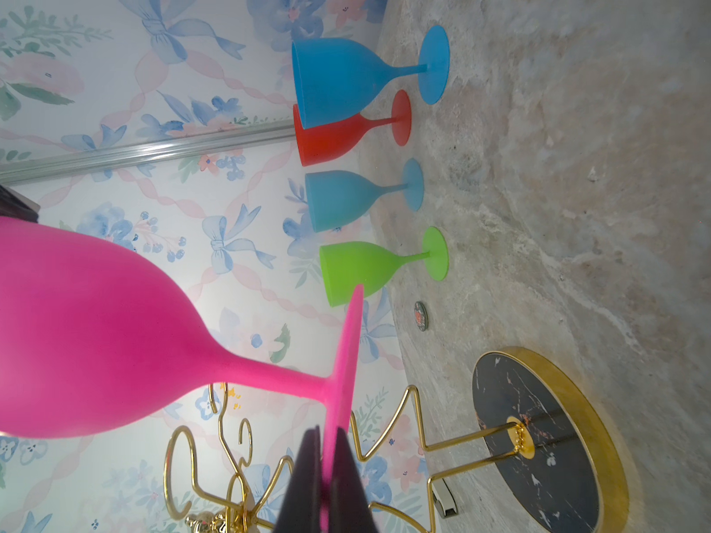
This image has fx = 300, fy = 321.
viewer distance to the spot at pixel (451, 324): 44.5 cm
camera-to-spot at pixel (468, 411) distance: 44.1 cm
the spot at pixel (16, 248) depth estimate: 9.0 cm
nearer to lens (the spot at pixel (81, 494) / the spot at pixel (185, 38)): The spot at pixel (185, 38)
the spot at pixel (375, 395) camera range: 70.0 cm
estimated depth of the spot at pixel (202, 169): 73.7 cm
